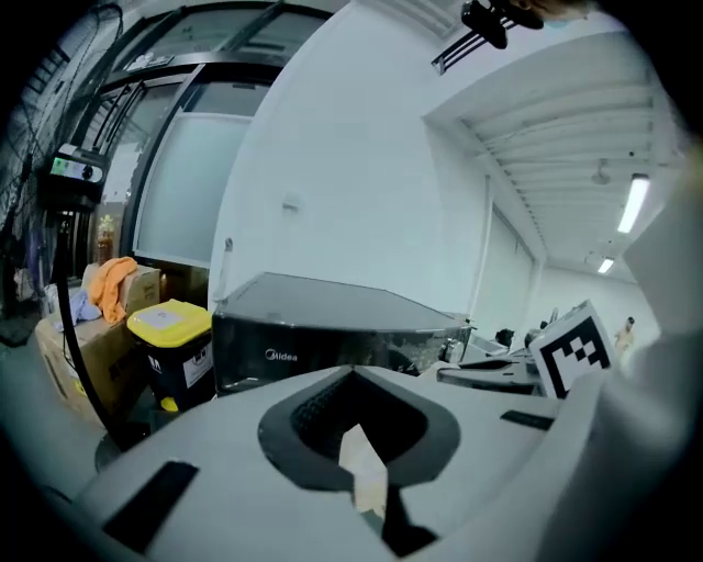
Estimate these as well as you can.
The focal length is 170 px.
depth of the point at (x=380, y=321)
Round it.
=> 31 cm
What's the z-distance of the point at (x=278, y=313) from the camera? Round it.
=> 24 cm
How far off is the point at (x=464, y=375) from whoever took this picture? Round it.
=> 16 cm
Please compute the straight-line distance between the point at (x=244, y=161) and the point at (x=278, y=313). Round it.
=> 96 cm
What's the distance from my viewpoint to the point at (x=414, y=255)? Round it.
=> 121 cm
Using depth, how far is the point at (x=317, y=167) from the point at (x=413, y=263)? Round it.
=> 94 cm
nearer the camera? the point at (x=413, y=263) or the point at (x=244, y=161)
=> the point at (x=244, y=161)
